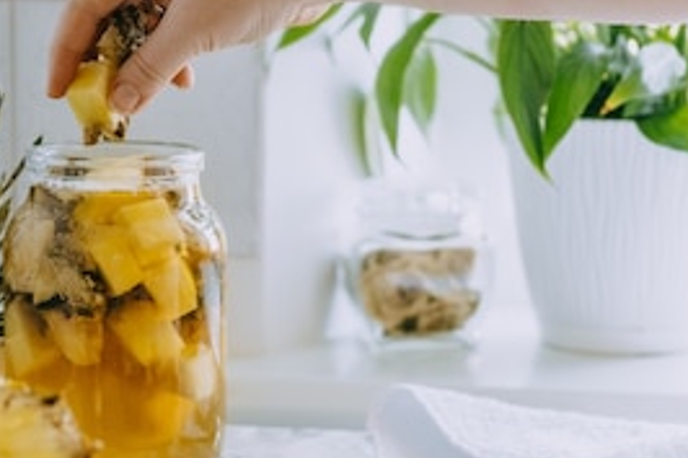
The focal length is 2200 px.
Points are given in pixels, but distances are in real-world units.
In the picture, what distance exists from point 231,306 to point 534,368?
0.80 ft

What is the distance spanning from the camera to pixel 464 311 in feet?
5.87

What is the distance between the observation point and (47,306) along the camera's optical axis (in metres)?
1.27

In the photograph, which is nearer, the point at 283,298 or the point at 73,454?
the point at 73,454

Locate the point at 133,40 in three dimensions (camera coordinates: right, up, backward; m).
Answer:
(-0.12, 0.11, -1.30)

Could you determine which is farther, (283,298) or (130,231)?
(283,298)

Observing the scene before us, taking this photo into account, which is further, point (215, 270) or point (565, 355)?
point (565, 355)

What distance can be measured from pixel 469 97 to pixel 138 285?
0.80 m

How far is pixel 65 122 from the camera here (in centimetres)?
169

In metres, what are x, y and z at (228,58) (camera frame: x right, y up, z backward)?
(-0.09, 0.13, -1.67)

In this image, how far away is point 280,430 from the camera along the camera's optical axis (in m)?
1.56

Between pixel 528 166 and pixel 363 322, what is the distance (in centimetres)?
19

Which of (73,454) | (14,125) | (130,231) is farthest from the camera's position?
(14,125)

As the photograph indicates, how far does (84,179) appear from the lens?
1.28 meters

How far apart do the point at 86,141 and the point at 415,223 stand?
0.52 m

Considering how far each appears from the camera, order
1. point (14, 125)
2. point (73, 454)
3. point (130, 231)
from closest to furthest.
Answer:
point (73, 454)
point (130, 231)
point (14, 125)

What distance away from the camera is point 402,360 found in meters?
1.75

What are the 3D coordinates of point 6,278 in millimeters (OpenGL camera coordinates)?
(-200, -29, -1303)

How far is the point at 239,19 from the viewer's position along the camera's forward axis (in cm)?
127

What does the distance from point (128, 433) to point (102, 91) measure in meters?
0.20

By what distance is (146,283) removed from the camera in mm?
1268

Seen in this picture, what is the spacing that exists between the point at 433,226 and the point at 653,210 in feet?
0.58

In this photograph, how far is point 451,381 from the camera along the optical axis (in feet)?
5.51
